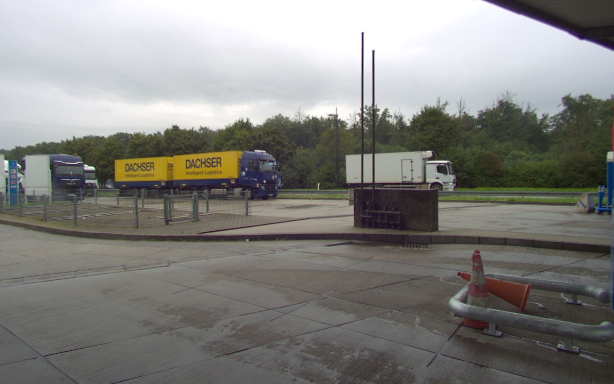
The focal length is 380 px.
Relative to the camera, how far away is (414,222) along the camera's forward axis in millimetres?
10019

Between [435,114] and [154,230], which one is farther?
[435,114]

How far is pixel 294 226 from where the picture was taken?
11.2 metres

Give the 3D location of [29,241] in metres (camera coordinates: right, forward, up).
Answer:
(-7.40, 9.78, -1.29)

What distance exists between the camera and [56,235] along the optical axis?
11112 millimetres

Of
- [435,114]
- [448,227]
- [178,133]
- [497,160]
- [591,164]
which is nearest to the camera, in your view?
[448,227]

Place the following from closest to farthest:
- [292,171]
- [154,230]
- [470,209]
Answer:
[154,230] → [470,209] → [292,171]

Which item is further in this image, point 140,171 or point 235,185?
point 140,171

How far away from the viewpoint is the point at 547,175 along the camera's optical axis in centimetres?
3961

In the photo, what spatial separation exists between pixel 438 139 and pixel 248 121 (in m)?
26.8

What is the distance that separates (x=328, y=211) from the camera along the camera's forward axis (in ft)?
62.8

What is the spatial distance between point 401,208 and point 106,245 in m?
7.49

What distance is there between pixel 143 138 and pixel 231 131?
61.7 ft

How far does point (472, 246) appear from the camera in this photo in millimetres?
8611

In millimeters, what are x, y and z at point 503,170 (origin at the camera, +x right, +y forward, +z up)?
(20599, 42012, 2249)

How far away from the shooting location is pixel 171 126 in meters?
63.5

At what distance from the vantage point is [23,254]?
26.0ft

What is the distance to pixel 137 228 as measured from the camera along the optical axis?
10.8 m

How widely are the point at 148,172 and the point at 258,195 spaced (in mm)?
13390

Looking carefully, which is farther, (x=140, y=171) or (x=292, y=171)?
(x=292, y=171)

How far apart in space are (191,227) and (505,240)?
26.6 ft

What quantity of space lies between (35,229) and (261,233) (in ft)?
26.5

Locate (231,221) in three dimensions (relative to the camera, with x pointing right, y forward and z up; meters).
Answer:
(-2.55, 12.84, -0.96)
